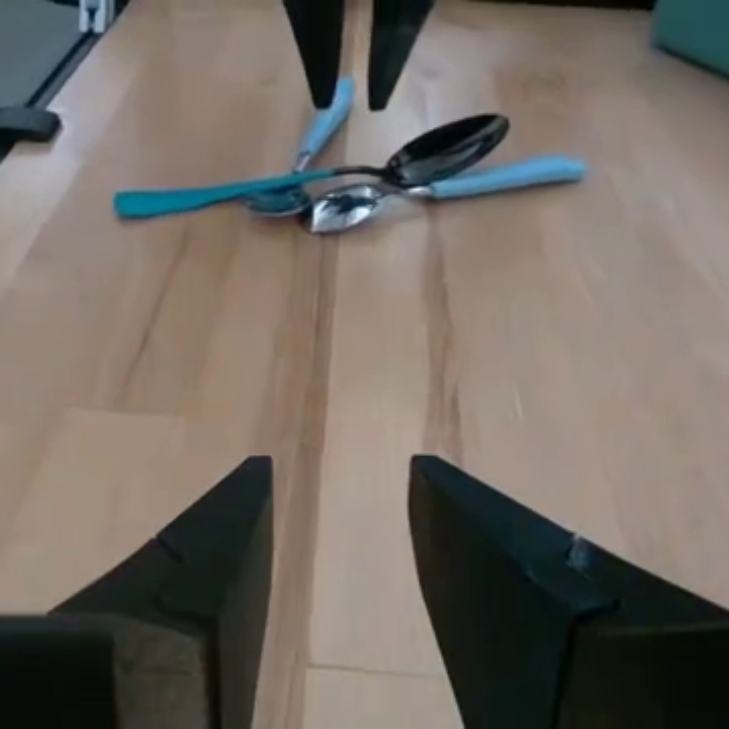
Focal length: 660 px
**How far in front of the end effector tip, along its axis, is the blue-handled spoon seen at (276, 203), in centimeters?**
Something like 22.4 cm.

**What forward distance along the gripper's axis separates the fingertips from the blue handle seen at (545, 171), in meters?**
Approximately 0.250 m.

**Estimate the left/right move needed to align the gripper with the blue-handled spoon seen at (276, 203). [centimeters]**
Around 1.2 cm left.

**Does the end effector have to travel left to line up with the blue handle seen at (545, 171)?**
no

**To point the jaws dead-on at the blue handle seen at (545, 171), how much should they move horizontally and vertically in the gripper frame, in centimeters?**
It's 12.5 cm right and 3.2 cm up in the gripper's frame.

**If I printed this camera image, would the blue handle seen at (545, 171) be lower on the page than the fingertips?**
No.

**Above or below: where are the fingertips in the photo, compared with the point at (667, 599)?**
The fingertips appear above the point at (667, 599) in the photo.

